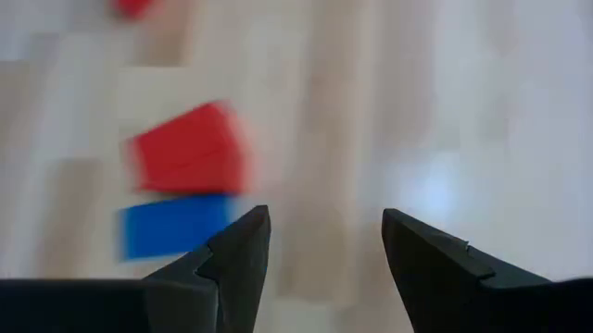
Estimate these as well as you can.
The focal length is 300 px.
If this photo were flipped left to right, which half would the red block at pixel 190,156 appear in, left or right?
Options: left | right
right
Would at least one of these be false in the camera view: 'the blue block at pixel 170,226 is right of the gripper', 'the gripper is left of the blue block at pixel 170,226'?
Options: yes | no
yes
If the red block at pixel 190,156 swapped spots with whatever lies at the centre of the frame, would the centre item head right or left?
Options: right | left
left
